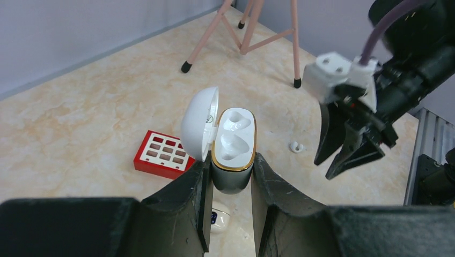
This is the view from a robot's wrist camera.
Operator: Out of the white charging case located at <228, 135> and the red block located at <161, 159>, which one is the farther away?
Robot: The red block is the more distant one.
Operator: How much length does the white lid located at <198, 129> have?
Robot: It measures roughly 3.6 cm.
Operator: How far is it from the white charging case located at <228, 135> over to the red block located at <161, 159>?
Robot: Looks like 27.7 cm.
